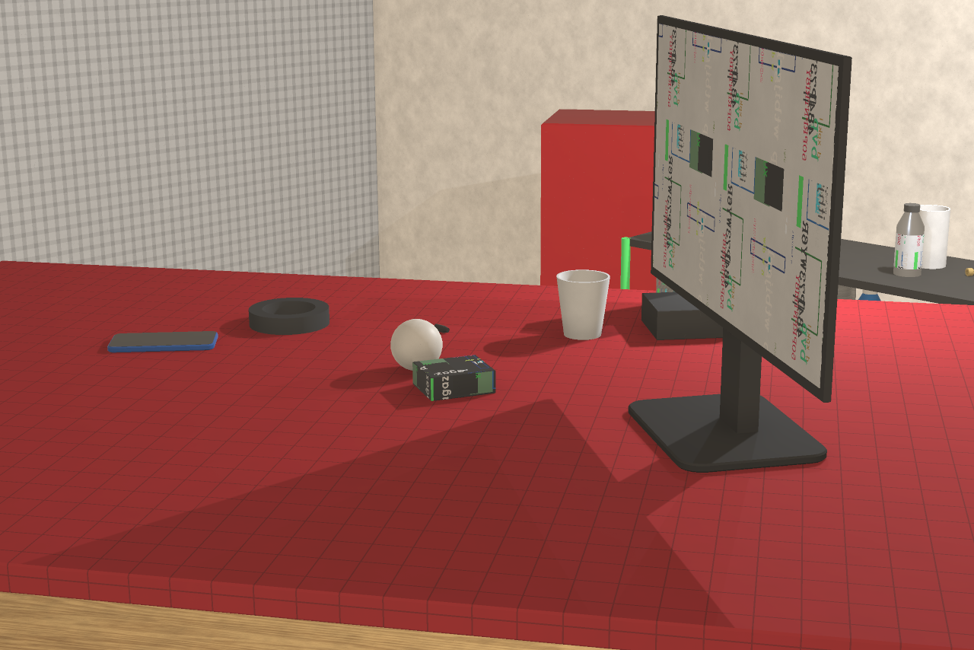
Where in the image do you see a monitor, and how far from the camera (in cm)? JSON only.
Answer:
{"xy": [748, 231], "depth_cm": 156.3}

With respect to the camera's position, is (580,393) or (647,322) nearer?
(580,393)

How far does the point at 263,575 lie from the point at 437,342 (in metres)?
0.611

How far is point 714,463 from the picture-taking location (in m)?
1.572

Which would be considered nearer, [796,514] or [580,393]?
[796,514]

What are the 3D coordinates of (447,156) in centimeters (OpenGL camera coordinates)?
(-15.0, 63.4, -560.1)

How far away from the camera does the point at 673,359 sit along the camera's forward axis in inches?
77.25

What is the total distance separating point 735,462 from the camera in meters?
1.577

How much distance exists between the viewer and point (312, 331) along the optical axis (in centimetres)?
209.7

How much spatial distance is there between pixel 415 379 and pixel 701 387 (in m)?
0.356

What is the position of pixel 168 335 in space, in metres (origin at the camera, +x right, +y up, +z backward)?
(-0.439, -0.014, -2.055)

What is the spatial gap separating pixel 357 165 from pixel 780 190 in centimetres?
442.6

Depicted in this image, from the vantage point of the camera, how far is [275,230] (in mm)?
5556

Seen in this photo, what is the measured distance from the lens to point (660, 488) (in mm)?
1532

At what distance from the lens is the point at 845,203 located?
14.730 feet

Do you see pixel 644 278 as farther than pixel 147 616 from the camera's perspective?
Yes

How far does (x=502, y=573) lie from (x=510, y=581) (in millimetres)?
19

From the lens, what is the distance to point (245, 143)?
5.380 metres
